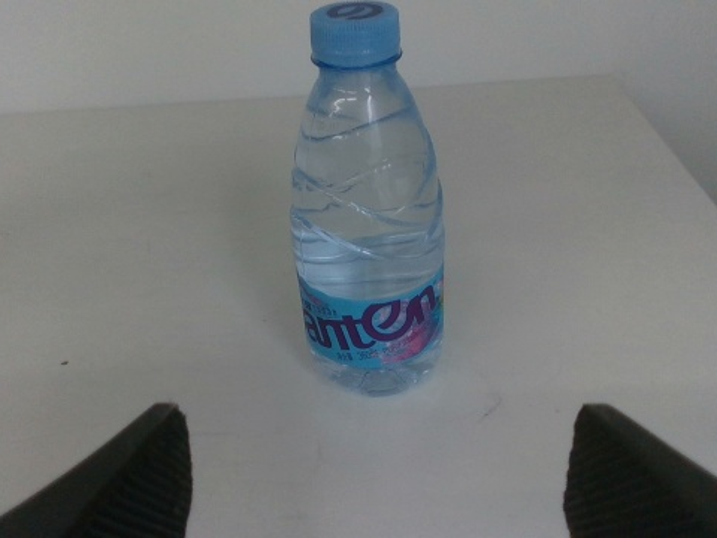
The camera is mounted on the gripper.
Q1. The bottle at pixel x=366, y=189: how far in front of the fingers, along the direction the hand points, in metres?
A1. about 0.149 metres

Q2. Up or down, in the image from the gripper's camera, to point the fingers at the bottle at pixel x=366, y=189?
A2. up

